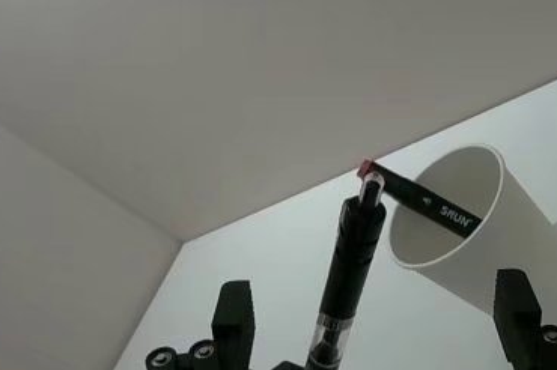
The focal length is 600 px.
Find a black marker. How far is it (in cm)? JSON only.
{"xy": [408, 193], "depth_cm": 38.0}
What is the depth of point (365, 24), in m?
0.566
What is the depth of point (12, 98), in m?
0.829
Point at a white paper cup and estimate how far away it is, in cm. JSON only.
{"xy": [515, 238], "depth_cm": 32.9}
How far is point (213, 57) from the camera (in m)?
0.655
